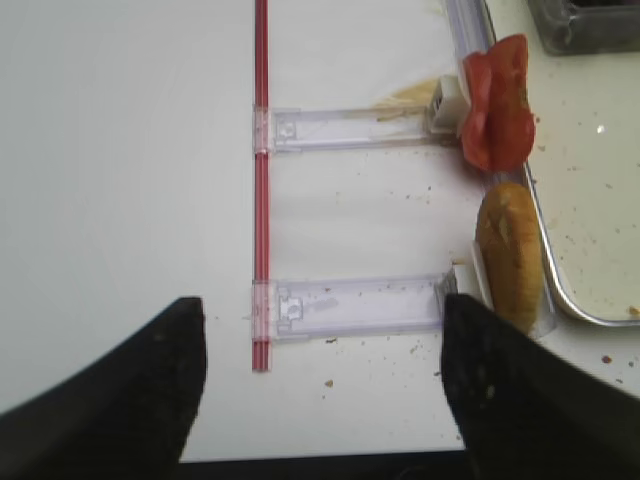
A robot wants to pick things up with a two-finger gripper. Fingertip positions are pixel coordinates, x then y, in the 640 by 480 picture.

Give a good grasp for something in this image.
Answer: [[427, 84], [535, 143]]

